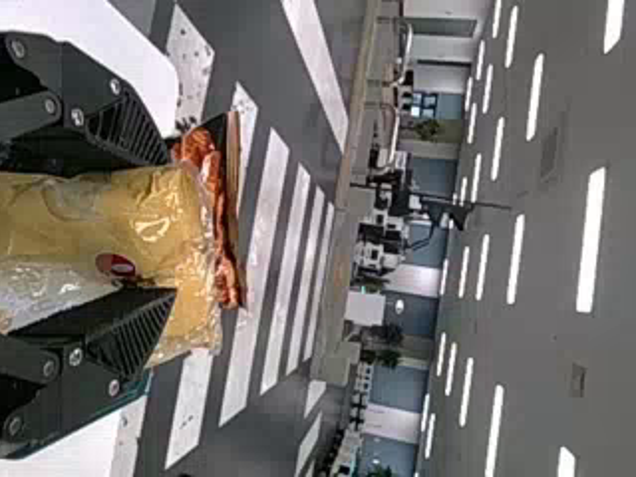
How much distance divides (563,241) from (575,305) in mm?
802

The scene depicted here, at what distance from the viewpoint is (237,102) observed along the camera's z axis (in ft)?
8.547

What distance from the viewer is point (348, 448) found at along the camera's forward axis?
37.169ft

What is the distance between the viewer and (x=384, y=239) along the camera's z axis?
9456mm

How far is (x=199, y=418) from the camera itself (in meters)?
2.723

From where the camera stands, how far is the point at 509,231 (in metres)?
6.739

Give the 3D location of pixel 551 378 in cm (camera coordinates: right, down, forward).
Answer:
(228.2, 137.2, 423.5)

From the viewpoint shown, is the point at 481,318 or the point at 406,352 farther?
the point at 406,352

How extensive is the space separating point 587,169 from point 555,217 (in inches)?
32.25

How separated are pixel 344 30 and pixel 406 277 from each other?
11.235 m

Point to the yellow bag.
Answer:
(136, 225)

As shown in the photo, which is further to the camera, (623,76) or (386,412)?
(386,412)

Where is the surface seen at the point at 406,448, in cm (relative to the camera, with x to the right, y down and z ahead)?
(294.0, 700.0, 1439.1)

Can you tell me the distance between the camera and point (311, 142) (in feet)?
14.896

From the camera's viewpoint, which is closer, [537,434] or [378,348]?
[537,434]

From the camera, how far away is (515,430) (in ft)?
16.640

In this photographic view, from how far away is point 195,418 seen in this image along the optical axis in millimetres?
2678

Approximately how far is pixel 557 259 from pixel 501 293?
230.8 centimetres
